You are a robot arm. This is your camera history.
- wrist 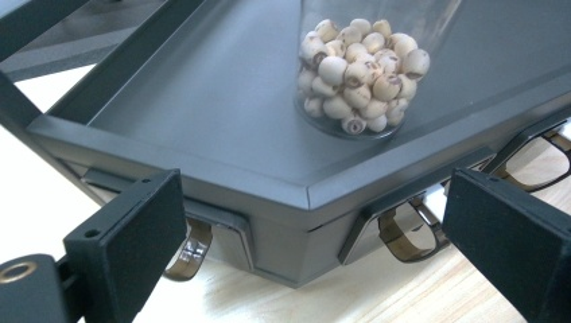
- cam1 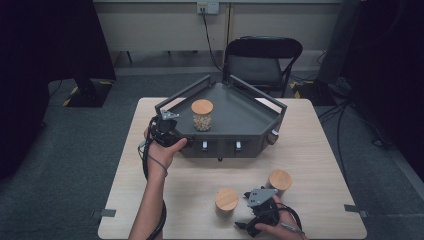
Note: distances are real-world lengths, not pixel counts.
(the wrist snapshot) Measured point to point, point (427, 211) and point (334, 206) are 6 centimetres apart.
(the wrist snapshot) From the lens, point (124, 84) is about 18 centimetres away.
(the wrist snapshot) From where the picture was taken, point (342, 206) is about 11 centimetres away.
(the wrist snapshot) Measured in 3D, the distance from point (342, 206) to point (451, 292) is 17 centimetres.
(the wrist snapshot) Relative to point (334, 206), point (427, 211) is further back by 3 centimetres.
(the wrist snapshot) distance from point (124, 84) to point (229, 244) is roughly 12 centimetres
